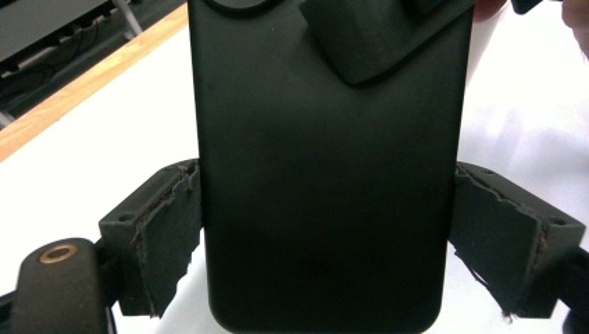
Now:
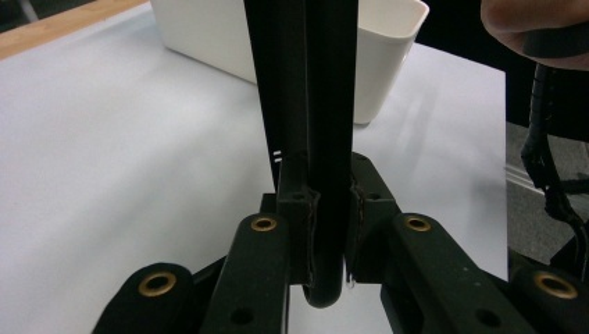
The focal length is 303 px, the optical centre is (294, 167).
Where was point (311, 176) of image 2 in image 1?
moved
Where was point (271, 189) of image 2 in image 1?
hidden
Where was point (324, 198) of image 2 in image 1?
moved
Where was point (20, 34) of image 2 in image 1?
[122, 53]
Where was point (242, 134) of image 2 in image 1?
hidden
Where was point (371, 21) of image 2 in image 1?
out of view
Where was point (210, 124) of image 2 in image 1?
hidden
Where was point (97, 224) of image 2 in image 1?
hidden
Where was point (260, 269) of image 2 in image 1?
on the gripper
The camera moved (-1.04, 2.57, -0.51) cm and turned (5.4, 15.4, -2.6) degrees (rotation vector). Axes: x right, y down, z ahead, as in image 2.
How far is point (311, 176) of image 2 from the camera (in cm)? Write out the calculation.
In image 1: it moved, so can't triangulate
Estimated depth ~ 8.1 cm
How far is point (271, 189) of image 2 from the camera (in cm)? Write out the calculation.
In image 1: hidden, so can't triangulate
Estimated depth ~ 23.6 cm
